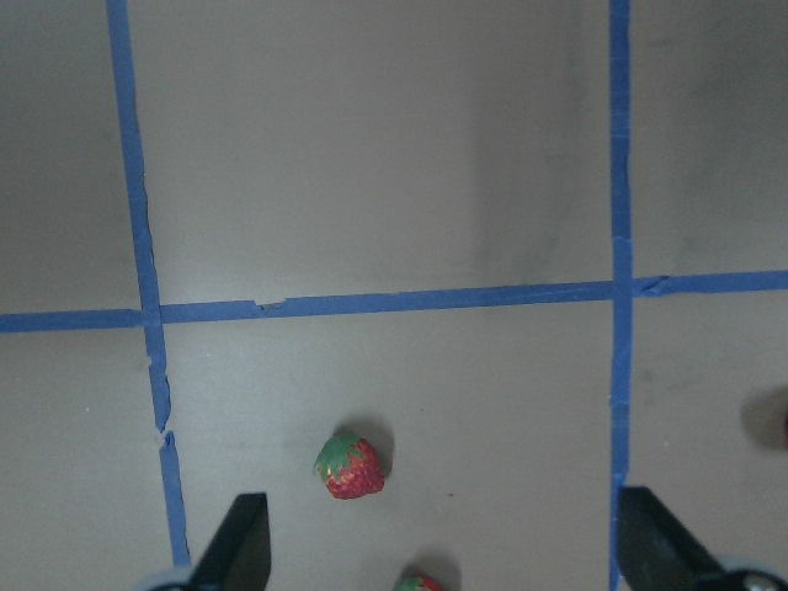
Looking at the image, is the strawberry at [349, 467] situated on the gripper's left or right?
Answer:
Left.
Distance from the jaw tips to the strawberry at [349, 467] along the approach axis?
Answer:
Around 11.6 cm.
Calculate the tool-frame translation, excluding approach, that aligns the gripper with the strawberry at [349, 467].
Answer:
3.6 cm to the left, 3.8 cm down.
